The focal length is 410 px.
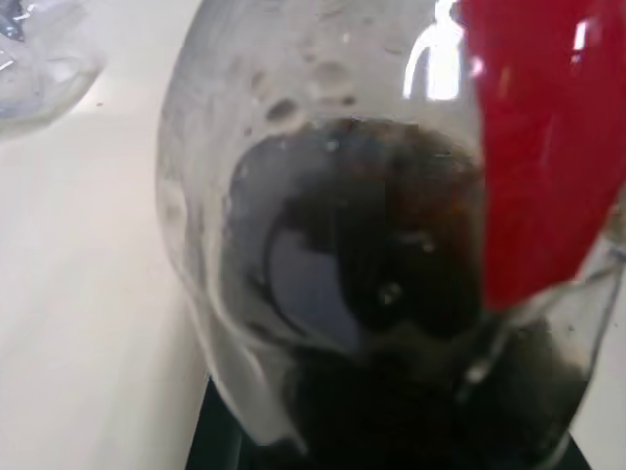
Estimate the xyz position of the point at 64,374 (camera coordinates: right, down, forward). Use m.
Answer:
(-0.082, 0.046, 0.134)

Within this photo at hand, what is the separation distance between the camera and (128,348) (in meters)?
0.141

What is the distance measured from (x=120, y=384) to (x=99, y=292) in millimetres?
41

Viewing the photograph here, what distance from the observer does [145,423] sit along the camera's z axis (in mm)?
123

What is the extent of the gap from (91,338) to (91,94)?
18.7cm

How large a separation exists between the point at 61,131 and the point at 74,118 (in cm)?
1.3

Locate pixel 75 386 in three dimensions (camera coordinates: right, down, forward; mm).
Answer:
(-76, 49, 131)

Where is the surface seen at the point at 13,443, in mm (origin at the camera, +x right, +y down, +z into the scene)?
(-88, 61, 119)

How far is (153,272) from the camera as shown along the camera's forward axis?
0.164 m

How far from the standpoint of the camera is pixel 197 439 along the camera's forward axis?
2.38 inches

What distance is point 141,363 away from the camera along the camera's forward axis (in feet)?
0.448

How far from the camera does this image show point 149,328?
0.480ft

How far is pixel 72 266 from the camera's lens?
6.53 inches

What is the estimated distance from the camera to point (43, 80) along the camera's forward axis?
0.272 metres

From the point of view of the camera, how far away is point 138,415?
125 millimetres

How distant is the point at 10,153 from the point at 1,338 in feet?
0.415
